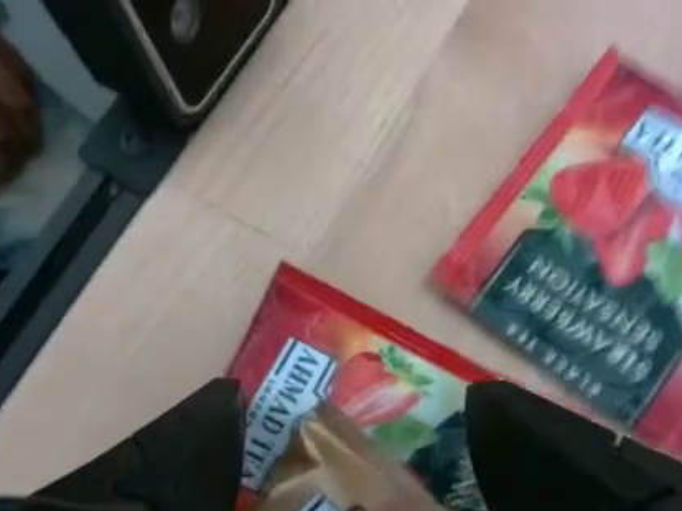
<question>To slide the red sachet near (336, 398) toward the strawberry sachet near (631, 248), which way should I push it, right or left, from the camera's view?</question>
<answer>right</answer>
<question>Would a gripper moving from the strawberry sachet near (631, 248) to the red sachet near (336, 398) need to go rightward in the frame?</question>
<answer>no</answer>
